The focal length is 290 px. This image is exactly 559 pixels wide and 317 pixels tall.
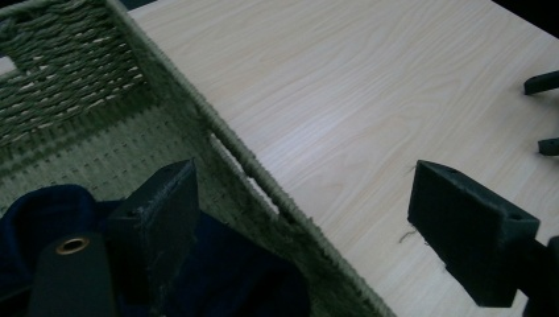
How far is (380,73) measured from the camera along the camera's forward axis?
376 mm

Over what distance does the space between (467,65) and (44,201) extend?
50.5cm

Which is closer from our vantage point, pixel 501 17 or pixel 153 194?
pixel 153 194

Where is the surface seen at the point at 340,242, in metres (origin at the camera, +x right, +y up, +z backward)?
(0.057, -0.078, -0.266)

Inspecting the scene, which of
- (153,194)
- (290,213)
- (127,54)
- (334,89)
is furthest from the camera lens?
(334,89)

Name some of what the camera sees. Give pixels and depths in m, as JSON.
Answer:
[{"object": "navy cloth", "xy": [239, 278], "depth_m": 0.207}]

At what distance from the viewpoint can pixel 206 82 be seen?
1.125 feet

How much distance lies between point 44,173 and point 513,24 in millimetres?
664

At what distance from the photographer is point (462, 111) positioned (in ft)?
1.176

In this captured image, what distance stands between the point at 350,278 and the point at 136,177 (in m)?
0.218

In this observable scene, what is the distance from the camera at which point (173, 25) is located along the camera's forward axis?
1.264 feet

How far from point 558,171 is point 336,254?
0.347 meters

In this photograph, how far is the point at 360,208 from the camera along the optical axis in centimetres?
28.4

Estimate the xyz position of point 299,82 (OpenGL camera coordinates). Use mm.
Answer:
(25, 94, -355)

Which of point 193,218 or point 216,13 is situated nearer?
point 193,218

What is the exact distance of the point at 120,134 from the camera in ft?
0.947

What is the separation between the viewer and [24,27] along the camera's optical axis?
0.218 meters

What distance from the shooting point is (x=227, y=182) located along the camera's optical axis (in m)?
0.251
